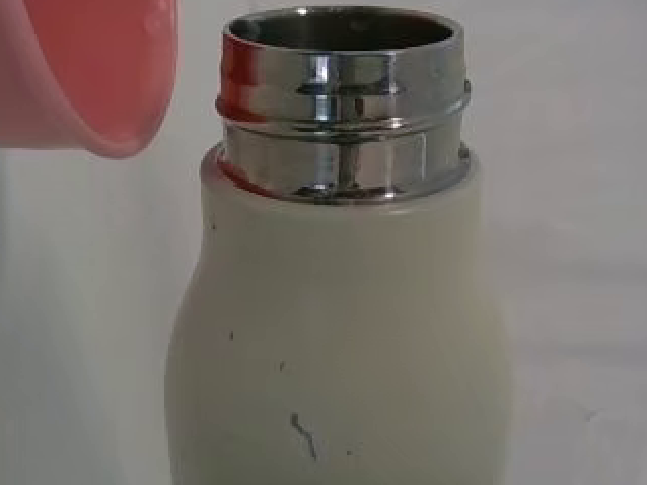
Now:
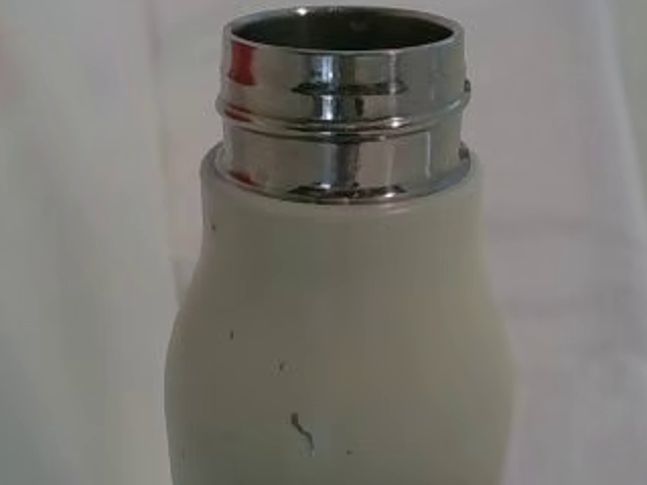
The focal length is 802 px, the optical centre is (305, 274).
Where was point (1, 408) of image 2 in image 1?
[94, 402]
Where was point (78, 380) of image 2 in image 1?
[160, 380]
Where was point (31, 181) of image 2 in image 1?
[137, 179]
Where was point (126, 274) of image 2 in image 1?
hidden
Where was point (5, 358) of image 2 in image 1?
[101, 352]
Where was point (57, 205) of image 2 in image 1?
[157, 205]
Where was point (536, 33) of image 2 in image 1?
[640, 76]
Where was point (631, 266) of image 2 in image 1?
out of view
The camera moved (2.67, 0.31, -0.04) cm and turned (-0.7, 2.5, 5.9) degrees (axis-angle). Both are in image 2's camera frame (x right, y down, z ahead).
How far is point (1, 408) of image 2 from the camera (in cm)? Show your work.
In image 1: (94, 402)
Lens distortion: small
Without the rotation = (94, 402) rotated by (0.7, -2.5, -5.9) degrees = (71, 416)
Parallax in x = 71 − 1 = 70 px
Pixels from centre = 71 − 305 = -234 px
Depth = (focal length × move right − pixels from centre × move ahead) / parallax = (802 × 2.67 − (-234) × (-0.04)) / 70 = (2141.34 − 9.36) / 70 = 2131.98 / 70 = 30.5 cm
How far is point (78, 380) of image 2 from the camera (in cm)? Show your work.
In image 1: (160, 380)
Lens distortion: small
Without the rotation = (160, 380) rotated by (0.7, -2.5, -5.9) degrees = (135, 387)
Parallax in x = 135 − 78 = 57 px
Pixels from centre = 135 − 305 = -170 px
Depth = (focal length × move right − pixels from centre × move ahead) / parallax = (802 × 2.67 − (-170) × (-0.04)) / 57 = (2141.34 − 6.8) / 57 = 2134.54 / 57 = 37.4 cm
